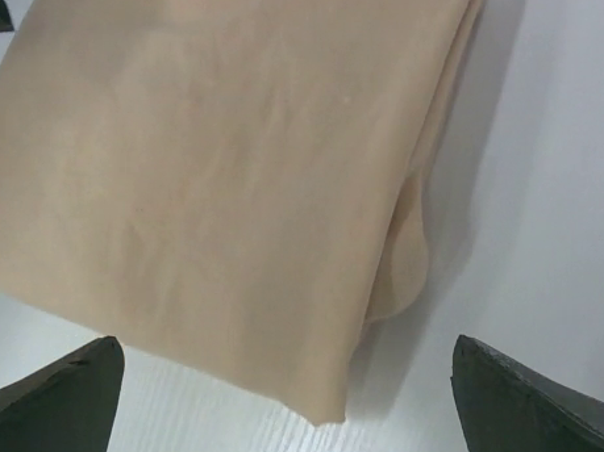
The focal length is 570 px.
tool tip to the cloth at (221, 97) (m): 0.155
